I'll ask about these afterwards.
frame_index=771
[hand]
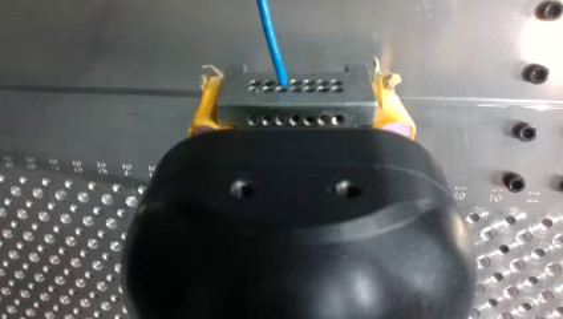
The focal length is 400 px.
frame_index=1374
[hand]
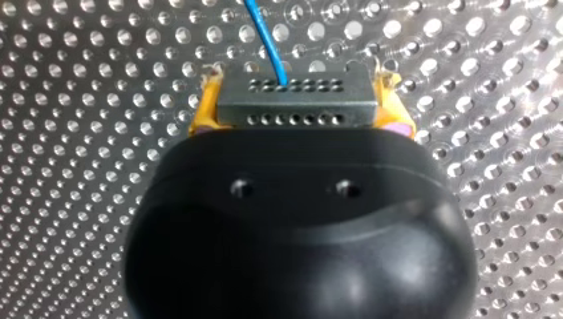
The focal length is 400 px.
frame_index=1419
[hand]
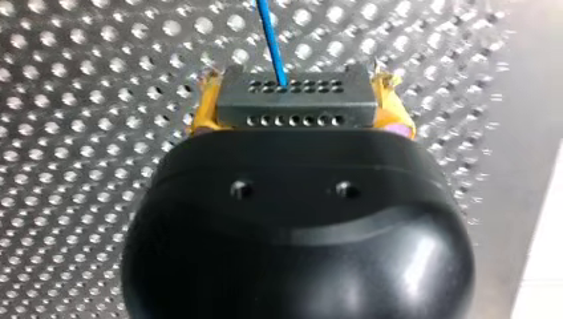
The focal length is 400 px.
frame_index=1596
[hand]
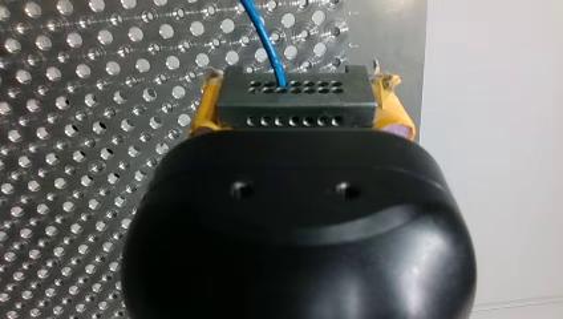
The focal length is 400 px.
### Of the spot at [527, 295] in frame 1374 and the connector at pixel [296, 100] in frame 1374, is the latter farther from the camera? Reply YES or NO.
NO.

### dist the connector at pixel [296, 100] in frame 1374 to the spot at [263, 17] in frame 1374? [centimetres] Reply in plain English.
The distance separating the connector at pixel [296, 100] in frame 1374 and the spot at [263, 17] in frame 1374 is roughly 12.7 cm.

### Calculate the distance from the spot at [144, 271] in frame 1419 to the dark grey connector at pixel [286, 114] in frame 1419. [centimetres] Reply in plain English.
The 3D distance between the spot at [144, 271] in frame 1419 and the dark grey connector at pixel [286, 114] in frame 1419 comes to 6.1 cm.

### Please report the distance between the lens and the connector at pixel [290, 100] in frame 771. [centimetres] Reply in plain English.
The camera is separated from the connector at pixel [290, 100] in frame 771 by 11.9 cm.

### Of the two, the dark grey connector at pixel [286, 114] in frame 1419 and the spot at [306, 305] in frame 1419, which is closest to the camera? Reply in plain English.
Looking at the dark grey connector at pixel [286, 114] in frame 1419 and the spot at [306, 305] in frame 1419, what sits nearer the lens is the spot at [306, 305] in frame 1419.

